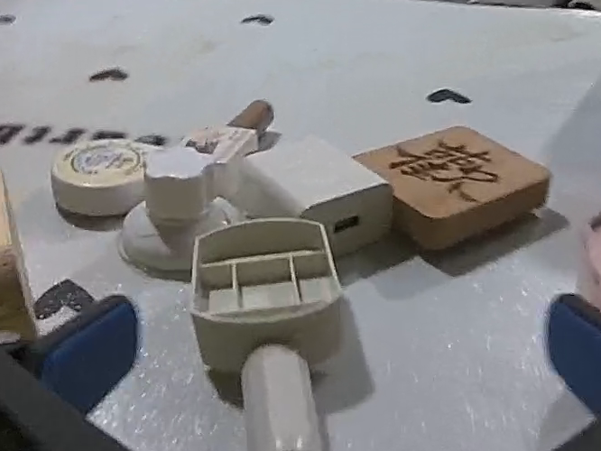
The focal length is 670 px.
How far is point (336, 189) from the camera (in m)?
0.251
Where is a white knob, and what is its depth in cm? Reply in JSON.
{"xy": [177, 205], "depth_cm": 24.4}
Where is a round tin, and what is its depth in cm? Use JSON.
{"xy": [100, 173], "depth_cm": 27.8}
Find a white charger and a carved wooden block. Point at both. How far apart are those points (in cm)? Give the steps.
White charger: pixel (321, 191), depth ≈ 25.1 cm
Carved wooden block: pixel (461, 182), depth ≈ 27.5 cm
Difference in the image plane ≈ 5.7 cm
Depth difference = 27.5 - 25.1 = 2.4 cm
Straight-line distance = √(difference in the image plane² + depth difference²) = √(5.7² + 2.4²) = 6.2 cm
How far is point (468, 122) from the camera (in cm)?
38.1
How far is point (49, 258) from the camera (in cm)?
24.6
